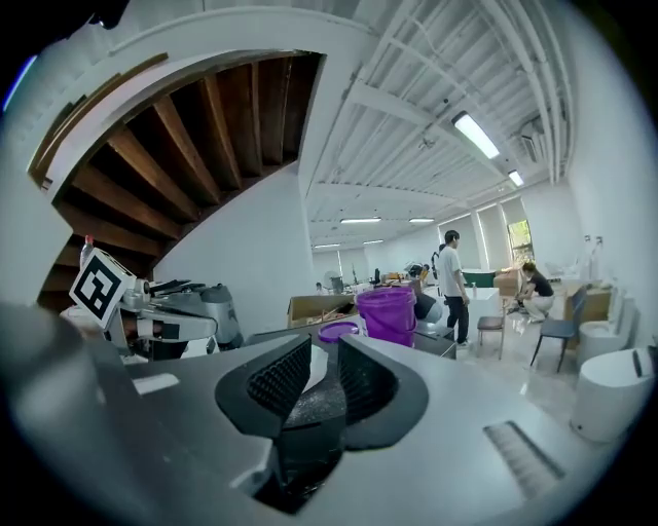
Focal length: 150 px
**The point at (375, 155): more than 500 centimeters from the lens or not? Answer yes or no.**
No

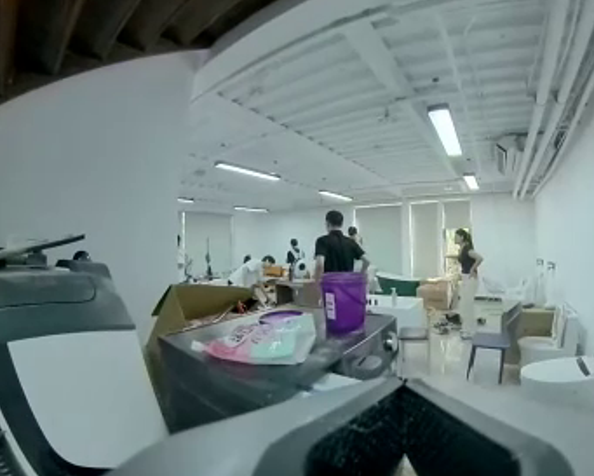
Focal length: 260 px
**The point at (572, 267): more than 400 centimeters from the lens or not? Answer yes or no.**
No

